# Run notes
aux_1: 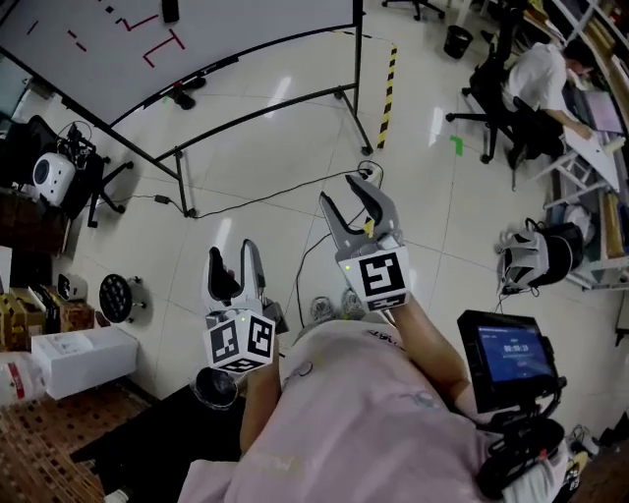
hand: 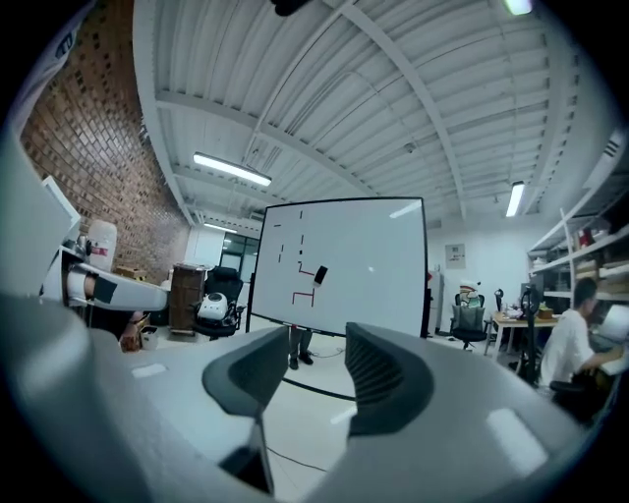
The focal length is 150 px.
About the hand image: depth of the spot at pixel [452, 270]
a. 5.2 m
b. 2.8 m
b
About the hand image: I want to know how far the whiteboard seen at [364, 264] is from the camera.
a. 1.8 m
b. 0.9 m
b
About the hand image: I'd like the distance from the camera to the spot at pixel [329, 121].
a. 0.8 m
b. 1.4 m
b
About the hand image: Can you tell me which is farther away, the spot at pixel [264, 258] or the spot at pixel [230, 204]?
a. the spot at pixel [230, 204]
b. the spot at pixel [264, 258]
a
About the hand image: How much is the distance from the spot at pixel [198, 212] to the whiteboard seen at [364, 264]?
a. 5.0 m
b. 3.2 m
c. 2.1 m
a
